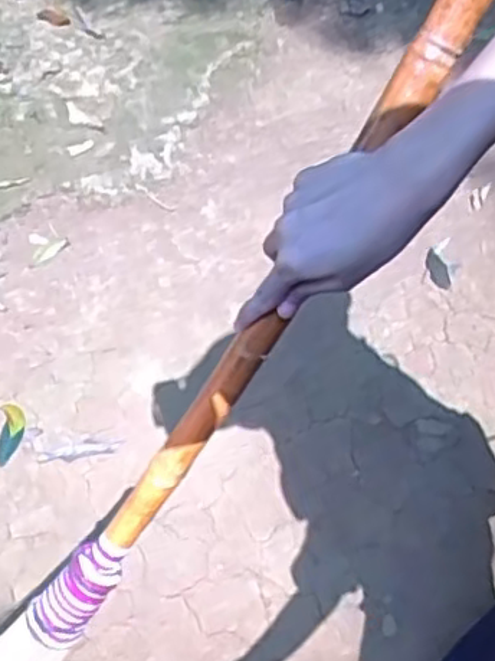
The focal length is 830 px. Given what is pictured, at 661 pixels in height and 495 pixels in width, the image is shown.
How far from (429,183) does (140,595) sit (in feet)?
3.153

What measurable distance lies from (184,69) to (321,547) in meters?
1.099

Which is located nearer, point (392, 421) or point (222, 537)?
point (222, 537)

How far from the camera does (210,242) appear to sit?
1.656m

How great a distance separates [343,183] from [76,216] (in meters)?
1.250

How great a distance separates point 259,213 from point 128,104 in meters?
0.391

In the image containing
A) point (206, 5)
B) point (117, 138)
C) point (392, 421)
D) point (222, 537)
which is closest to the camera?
point (222, 537)

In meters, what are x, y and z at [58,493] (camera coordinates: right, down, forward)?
(-0.312, 0.268, 1.331)

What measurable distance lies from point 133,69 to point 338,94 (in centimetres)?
45.8

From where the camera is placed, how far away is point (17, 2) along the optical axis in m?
2.035

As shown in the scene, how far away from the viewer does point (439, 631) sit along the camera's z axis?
4.009ft

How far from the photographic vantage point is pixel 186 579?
1.262m

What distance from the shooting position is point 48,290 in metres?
1.568

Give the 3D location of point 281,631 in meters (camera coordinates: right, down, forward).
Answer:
(0.051, 0.453, 1.217)

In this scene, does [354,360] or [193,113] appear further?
[193,113]

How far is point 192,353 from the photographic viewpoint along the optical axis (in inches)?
59.15

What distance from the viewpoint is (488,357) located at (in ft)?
4.999

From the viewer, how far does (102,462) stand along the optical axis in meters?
1.368

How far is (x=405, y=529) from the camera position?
132.7 centimetres

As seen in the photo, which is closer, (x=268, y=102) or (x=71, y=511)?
(x=71, y=511)

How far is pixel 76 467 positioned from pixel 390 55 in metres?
1.201

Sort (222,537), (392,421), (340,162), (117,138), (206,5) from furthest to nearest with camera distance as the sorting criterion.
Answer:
(206,5), (117,138), (392,421), (222,537), (340,162)

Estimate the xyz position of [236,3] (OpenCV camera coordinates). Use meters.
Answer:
(-0.028, -0.751, 1.991)
